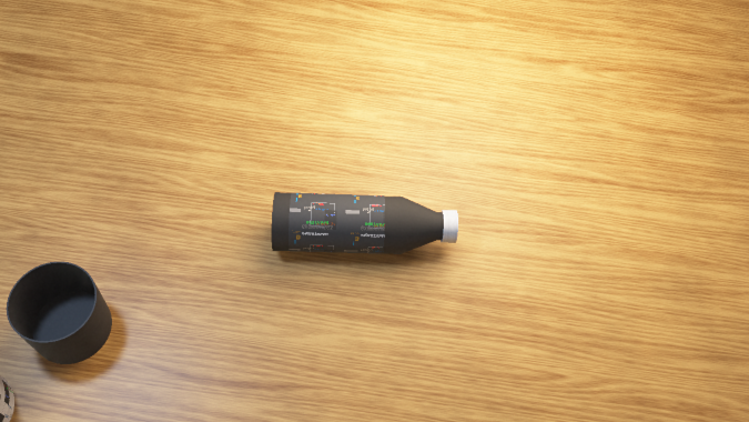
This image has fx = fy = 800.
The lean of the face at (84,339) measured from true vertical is 1°.
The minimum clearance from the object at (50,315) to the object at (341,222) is 14.7 cm.
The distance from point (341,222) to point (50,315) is 26.2 cm.
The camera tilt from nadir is 28°.
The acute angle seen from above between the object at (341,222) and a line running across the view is 0°.
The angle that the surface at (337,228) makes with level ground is 36°.
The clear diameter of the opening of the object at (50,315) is 6.6 cm.
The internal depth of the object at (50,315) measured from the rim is 5.8 cm.
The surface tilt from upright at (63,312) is 90°.
